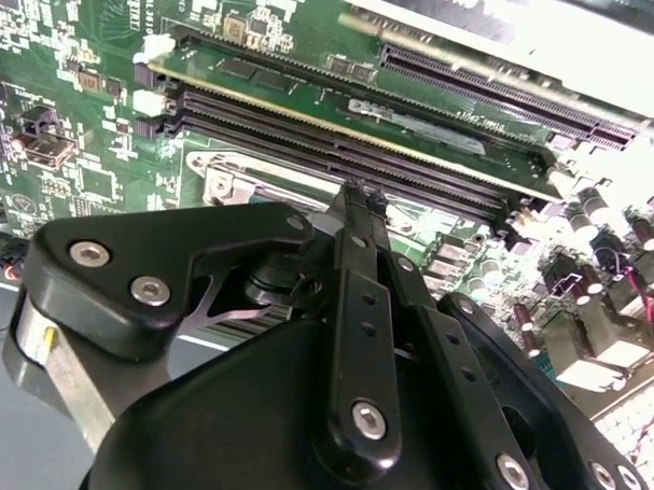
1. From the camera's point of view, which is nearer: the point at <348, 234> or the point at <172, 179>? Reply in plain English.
Of the point at <348, 234> and the point at <172, 179>, the one in front from the camera's view is the point at <348, 234>.
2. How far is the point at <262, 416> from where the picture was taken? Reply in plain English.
In camera coordinates, the point at <262, 416> has a depth of 6.4 cm.
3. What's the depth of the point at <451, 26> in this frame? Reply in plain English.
In this image, the depth of the point at <451, 26> is roughly 7.3 cm.
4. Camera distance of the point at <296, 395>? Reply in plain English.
The distance from the camera to the point at <296, 395> is 7.0 cm.
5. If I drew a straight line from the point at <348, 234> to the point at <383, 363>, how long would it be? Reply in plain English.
The point at <383, 363> lies at a distance from the point at <348, 234> of about 4.9 cm.
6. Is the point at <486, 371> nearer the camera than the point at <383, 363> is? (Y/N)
N
